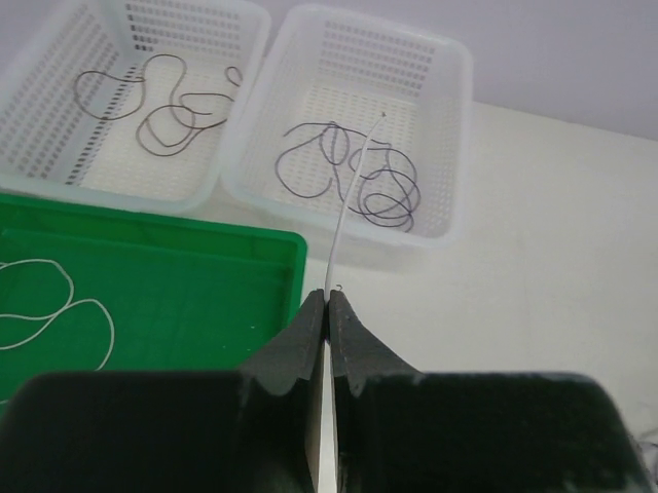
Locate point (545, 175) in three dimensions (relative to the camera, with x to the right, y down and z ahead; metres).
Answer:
(0.333, -0.121, 0.622)

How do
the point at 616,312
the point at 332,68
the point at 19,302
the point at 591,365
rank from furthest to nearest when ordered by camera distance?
the point at 332,68 > the point at 616,312 > the point at 591,365 > the point at 19,302

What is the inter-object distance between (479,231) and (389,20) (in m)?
0.330

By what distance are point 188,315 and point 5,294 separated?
0.200 metres

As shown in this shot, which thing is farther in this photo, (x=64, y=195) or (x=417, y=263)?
(x=417, y=263)

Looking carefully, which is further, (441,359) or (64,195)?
(441,359)

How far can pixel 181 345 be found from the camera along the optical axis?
0.441 metres

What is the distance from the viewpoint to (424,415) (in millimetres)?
31

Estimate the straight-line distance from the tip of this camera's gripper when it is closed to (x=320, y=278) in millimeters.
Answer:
348

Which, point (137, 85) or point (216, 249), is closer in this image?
point (216, 249)

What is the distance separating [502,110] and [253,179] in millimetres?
452

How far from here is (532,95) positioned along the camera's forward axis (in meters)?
0.651

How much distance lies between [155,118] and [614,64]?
672 mm

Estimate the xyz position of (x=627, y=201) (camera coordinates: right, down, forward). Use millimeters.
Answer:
(461, -80, 620)

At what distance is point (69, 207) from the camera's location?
0.433m

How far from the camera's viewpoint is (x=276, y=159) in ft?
1.820

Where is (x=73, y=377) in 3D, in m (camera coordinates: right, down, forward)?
(-0.022, 0.011, 0.034)

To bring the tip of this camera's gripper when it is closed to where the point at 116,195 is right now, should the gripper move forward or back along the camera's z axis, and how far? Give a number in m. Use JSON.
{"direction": "forward", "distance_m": 0.249}

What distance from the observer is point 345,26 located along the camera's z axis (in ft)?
1.895

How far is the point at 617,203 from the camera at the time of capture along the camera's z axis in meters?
0.615

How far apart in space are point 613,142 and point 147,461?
33.00 inches

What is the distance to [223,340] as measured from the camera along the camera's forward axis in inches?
17.67

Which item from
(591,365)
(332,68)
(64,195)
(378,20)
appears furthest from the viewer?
(332,68)

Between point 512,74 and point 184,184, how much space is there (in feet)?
1.711

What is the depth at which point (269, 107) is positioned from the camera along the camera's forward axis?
50.8 centimetres

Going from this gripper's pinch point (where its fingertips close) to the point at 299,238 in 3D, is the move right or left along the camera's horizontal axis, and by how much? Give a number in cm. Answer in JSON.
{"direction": "left", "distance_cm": 3.4}

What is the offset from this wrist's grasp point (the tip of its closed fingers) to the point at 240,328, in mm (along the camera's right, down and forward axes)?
(-102, 68, 308)
